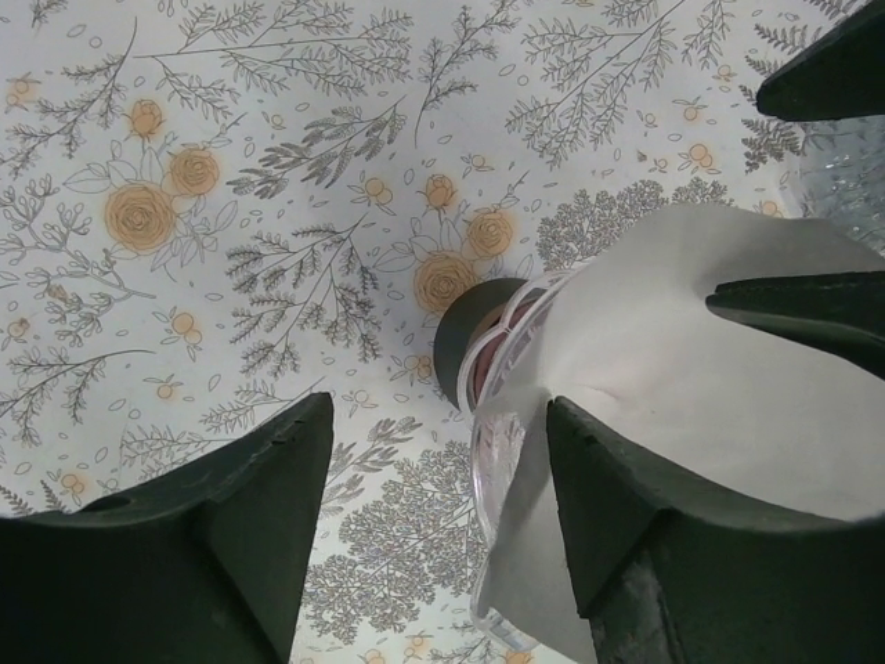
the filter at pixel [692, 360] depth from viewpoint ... 154 millimetres
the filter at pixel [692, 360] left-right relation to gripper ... right
